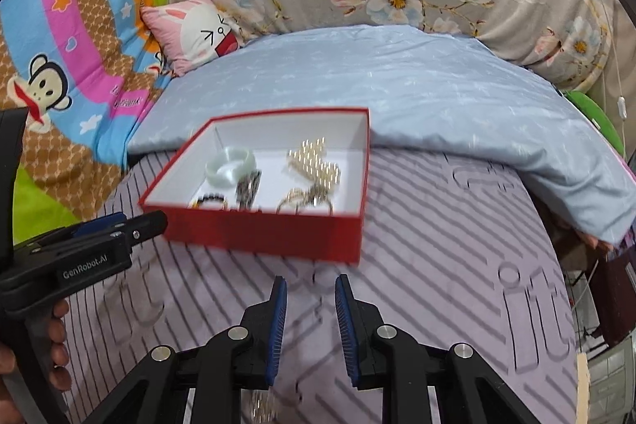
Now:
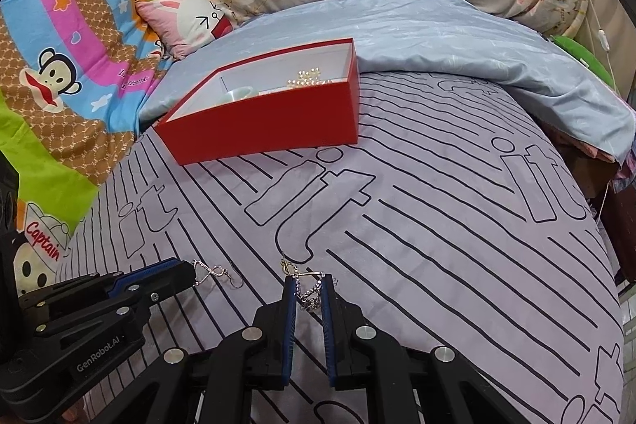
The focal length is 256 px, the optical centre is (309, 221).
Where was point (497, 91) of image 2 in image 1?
[513, 183]
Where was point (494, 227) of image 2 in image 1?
hidden
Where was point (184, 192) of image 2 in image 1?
[170, 284]
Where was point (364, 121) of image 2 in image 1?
[369, 231]
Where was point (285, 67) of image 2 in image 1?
[287, 129]
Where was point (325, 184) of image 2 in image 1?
[319, 320]
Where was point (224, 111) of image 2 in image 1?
[213, 215]
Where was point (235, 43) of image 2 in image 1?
[238, 72]
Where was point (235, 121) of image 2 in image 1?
[226, 226]
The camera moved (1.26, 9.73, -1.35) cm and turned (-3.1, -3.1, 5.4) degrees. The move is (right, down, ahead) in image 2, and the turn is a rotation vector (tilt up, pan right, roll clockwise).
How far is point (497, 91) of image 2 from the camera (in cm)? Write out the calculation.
In image 1: (513, 183)
Lens distortion: too large to triangulate
Estimated depth ≈ 26.1 cm
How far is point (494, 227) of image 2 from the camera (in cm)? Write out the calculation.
In image 1: hidden, so can't triangulate
Estimated depth ≈ 14.8 cm
